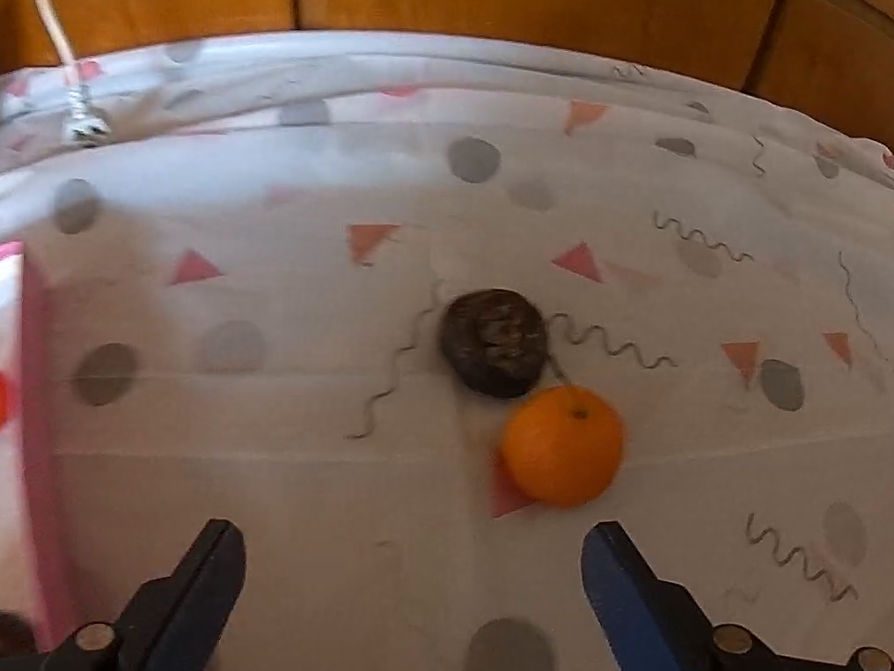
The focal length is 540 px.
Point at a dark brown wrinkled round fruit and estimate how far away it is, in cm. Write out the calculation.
Location: (492, 333)
Edge pixels: (440, 343), (547, 343)
Span in the image = 547 − 440 = 107 px
True span ≈ 4.1 cm
Depth = focal length × true span ÷ span in the image = 540 × 4.1 ÷ 107 = 20.7 cm
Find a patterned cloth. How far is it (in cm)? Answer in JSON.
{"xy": [848, 452], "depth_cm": 19.9}
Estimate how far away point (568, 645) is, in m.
0.152
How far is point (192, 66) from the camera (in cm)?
33.1
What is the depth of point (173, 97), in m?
0.329
